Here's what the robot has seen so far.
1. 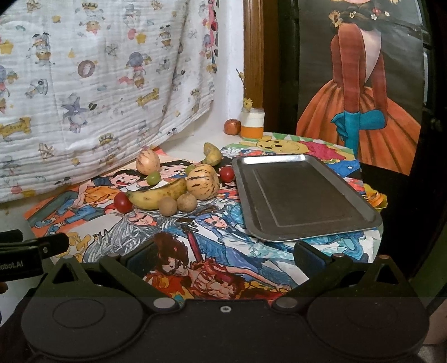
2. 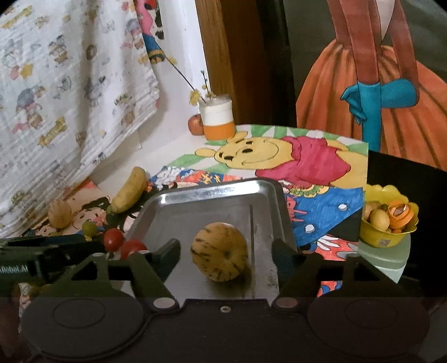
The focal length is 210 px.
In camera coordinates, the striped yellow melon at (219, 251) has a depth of 14.5 centimeters.
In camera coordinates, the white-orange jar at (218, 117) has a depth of 46.9 centimeters.
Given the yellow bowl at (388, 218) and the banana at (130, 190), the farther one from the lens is the yellow bowl.
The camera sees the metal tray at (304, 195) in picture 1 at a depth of 33.5 centimeters.
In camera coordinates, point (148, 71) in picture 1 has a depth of 39.0 centimeters.
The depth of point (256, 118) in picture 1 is 65.4 centimeters.
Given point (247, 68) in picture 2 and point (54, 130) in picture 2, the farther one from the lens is point (247, 68) in picture 2.
